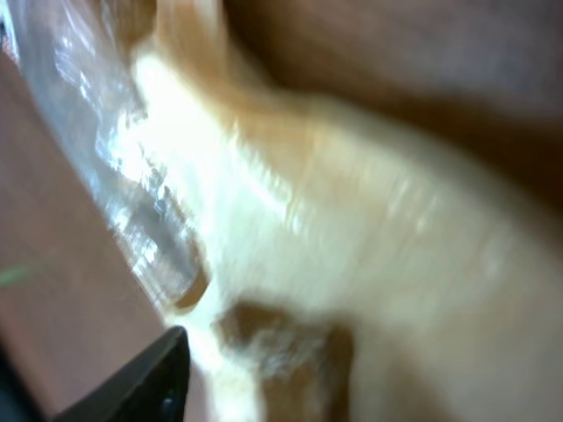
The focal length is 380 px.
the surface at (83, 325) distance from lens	25.5cm
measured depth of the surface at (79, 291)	24.3cm
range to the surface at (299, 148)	10.3cm
